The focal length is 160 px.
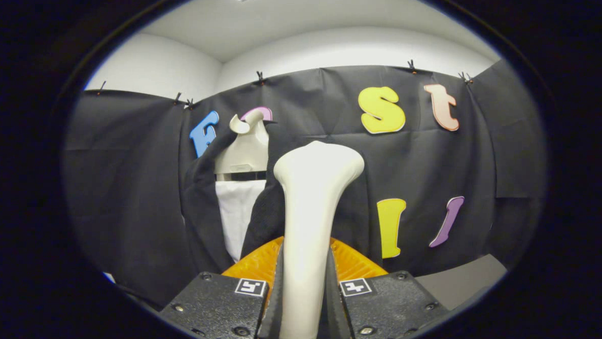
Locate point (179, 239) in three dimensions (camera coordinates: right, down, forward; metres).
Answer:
(-0.732, 0.470, 0.668)

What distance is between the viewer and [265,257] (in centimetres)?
9.7

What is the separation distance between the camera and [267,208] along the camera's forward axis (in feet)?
0.692

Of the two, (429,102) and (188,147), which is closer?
(429,102)

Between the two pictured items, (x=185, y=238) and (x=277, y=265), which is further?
(x=185, y=238)

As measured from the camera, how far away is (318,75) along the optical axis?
26.54 inches

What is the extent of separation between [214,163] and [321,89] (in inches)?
23.93

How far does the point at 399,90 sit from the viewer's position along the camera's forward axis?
562 mm

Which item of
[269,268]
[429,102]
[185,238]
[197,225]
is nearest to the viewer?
[269,268]

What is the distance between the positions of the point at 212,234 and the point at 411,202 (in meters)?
0.668

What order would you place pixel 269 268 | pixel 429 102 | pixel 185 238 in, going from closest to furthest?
pixel 269 268 < pixel 429 102 < pixel 185 238

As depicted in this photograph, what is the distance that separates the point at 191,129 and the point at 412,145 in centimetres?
125.3

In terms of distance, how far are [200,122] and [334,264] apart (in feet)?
3.670

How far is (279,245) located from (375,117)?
65.6 centimetres

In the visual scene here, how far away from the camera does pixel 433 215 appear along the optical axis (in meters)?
0.495

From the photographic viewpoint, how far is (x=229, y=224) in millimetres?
261

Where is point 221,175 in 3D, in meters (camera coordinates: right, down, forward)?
(-0.155, 0.012, 0.292)

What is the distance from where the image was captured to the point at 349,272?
75mm

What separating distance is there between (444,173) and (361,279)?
71.7 cm

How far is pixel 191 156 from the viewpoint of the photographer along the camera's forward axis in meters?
0.868

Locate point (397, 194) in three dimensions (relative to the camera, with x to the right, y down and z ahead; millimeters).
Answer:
(372, 108, 548)

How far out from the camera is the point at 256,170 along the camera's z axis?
27.3 cm

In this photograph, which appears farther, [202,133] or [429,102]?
[202,133]
